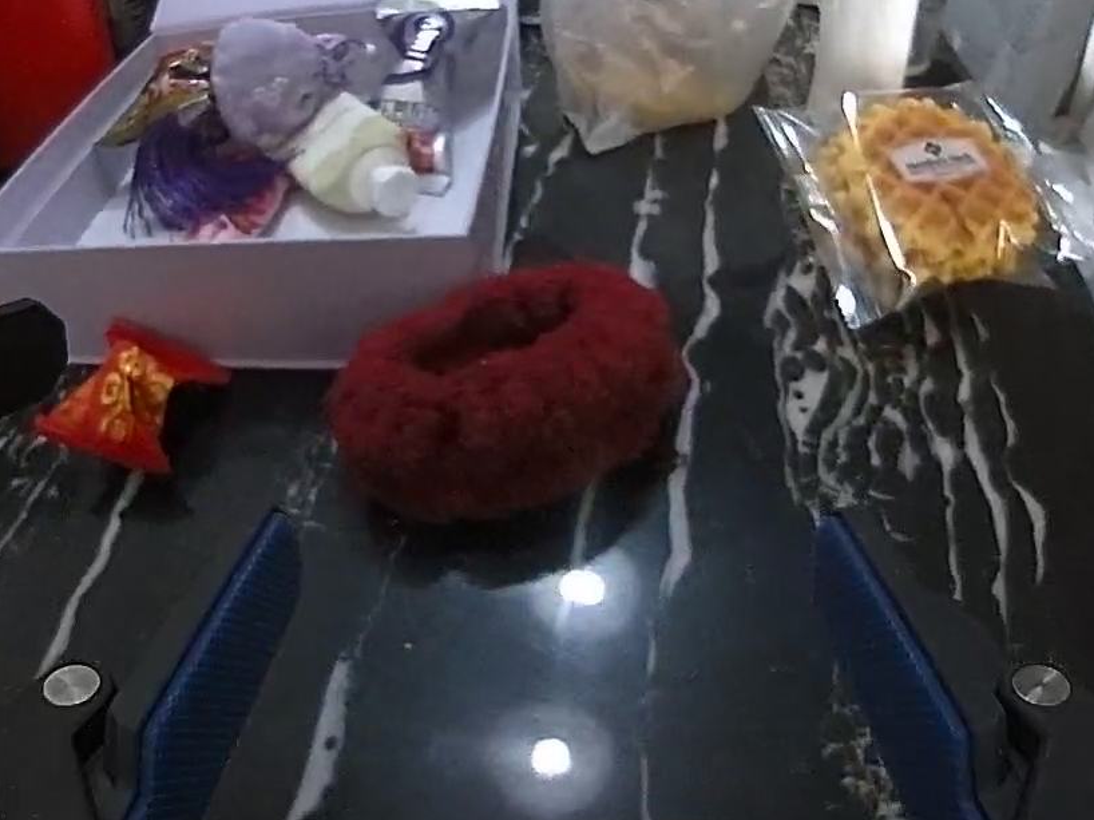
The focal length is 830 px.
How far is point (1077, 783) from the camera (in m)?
0.055
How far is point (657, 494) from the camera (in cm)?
25.2
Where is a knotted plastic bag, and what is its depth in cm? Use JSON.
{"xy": [669, 4], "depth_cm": 36.6}
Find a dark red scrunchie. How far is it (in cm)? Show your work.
Position in the image: (506, 388)
Edges: (339, 449), (676, 341)
Size in the image = sqrt((676 - 339)^2 + (449 - 341)^2) = 354 px
Actual size: about 10.5 cm
Depth = focal length * actual size / size in the image = 830 * 10.5 / 354 = 24.6 cm
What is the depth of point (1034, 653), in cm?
19.6
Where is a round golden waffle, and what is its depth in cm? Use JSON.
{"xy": [930, 201], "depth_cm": 28.8}
